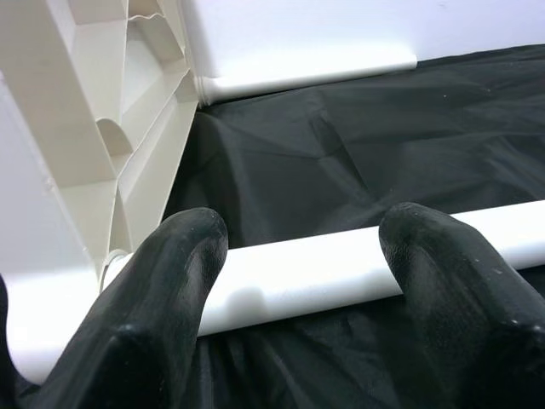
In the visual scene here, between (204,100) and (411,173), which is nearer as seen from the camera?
(411,173)

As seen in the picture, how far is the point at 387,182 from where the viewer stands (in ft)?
1.031

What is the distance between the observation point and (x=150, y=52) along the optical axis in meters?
0.358

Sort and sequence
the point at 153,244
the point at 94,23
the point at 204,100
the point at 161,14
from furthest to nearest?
the point at 204,100 > the point at 161,14 > the point at 94,23 > the point at 153,244

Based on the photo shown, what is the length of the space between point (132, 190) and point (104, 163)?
58mm

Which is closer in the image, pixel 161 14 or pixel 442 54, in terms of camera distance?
pixel 161 14

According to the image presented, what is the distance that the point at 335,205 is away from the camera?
0.954 feet

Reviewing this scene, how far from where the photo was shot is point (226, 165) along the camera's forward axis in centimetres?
39.2

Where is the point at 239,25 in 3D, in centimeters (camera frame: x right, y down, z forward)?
(-5.8, -29.6, 58.2)

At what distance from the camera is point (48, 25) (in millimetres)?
143

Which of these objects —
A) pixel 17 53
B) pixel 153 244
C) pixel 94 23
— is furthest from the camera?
pixel 94 23

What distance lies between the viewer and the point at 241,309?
0.533 ft

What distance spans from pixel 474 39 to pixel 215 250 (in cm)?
69.5

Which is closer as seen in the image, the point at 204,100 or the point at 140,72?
the point at 140,72

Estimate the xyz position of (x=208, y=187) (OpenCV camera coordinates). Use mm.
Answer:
(-67, -14, 351)

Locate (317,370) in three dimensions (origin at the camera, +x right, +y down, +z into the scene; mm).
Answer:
(21, 81, 164)

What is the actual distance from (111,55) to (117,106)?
1.96 inches

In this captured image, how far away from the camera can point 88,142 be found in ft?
0.539

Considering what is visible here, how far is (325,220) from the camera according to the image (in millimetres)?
275

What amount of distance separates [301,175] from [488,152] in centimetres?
18.6

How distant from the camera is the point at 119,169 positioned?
19.3 cm

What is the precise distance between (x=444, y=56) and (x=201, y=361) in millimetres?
653

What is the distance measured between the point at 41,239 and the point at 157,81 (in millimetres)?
260
